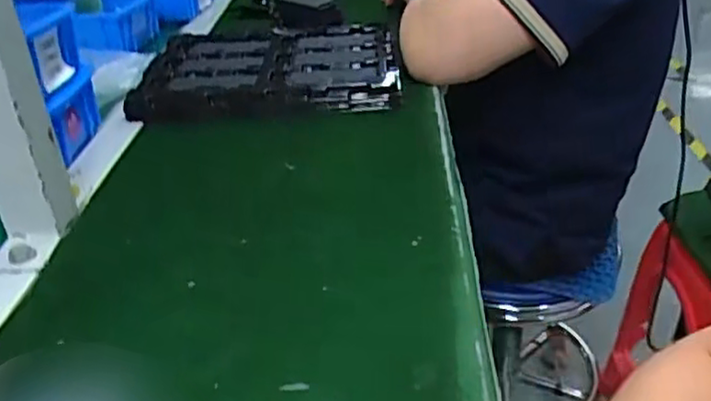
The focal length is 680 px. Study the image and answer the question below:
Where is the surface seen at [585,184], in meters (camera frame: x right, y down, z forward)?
(0.289, -0.020, 0.851)

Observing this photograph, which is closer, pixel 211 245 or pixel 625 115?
pixel 211 245

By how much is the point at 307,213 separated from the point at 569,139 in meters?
0.423

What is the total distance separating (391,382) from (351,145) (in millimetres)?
280

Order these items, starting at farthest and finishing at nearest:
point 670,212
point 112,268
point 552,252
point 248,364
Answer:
point 670,212 → point 552,252 → point 112,268 → point 248,364

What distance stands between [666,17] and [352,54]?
1.168 feet

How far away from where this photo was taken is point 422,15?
72.5 centimetres

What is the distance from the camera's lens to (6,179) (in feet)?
1.567

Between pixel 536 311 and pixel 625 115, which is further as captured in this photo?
pixel 536 311

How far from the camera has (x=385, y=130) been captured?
0.626 metres

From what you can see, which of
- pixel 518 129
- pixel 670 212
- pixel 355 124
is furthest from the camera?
pixel 670 212

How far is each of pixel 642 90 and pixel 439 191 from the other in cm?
40.9

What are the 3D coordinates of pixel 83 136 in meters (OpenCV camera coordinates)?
(-0.256, -0.060, 0.638)

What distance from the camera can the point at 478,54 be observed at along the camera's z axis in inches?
28.96

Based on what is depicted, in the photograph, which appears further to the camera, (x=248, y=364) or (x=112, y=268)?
(x=112, y=268)

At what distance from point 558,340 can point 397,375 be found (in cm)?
100.4

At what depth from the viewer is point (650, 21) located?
74.7 cm

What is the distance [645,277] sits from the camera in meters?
1.129

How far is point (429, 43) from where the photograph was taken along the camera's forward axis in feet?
2.454

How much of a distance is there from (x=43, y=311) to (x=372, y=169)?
26.9 cm

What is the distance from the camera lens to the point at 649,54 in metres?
0.782

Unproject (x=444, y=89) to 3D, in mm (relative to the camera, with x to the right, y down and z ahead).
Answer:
(93, -116, 713)

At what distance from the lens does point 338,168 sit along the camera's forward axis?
0.575m
